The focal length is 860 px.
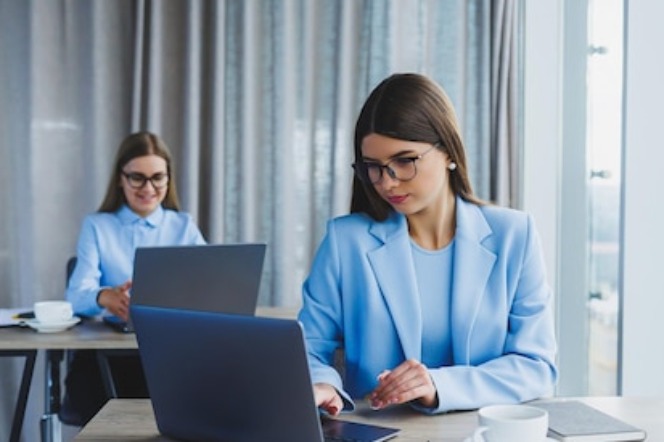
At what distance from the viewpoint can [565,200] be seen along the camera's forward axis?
3.25 m

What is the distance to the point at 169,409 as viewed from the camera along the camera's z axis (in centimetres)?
138

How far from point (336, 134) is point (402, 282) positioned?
205 centimetres

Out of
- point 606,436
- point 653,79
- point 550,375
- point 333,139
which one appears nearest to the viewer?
point 606,436

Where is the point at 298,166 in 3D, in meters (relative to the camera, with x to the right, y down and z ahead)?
(-0.15, -0.24, 3.87)

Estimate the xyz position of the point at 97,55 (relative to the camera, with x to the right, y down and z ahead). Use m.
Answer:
(-1.03, -0.72, 3.78)

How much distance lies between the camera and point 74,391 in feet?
9.62

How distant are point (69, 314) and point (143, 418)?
3.83 feet

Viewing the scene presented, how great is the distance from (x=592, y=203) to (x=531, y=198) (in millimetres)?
508

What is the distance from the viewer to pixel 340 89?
3.78 m

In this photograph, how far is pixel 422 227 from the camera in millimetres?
1932

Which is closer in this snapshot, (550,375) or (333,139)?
(550,375)

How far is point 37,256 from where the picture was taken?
382cm

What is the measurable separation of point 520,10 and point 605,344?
1.56m

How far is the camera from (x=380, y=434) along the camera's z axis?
1.40 m

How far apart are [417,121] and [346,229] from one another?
292 mm

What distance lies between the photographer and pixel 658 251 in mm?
2349

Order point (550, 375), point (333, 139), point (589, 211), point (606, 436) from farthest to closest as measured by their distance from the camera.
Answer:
point (333, 139) > point (589, 211) > point (550, 375) > point (606, 436)

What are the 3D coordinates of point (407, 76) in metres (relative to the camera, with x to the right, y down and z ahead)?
(0.16, -0.30, 1.82)

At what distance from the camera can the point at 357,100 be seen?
12.6 ft

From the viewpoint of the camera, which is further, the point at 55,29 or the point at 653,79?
the point at 55,29

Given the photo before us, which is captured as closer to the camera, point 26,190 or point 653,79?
point 653,79

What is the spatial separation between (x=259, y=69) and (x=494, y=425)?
111 inches
